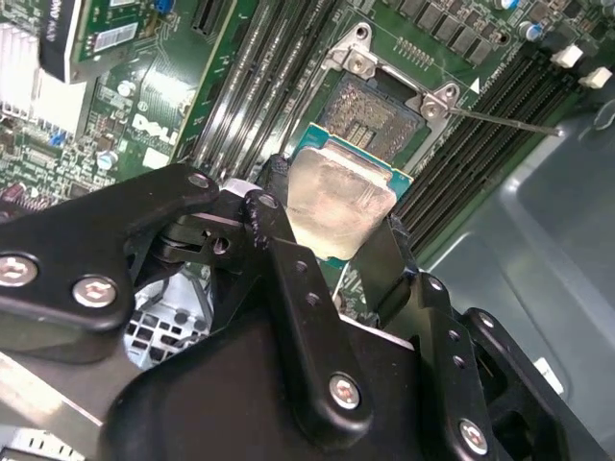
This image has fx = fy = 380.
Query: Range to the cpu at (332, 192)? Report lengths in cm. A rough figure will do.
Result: 14 cm
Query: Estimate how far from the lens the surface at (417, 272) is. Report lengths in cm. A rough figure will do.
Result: 13 cm
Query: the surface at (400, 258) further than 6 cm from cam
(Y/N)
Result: Y
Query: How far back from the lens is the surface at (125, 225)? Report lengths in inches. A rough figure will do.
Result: 3 in
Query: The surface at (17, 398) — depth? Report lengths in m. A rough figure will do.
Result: 0.06 m
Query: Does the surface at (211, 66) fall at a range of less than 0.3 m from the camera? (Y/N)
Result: Y
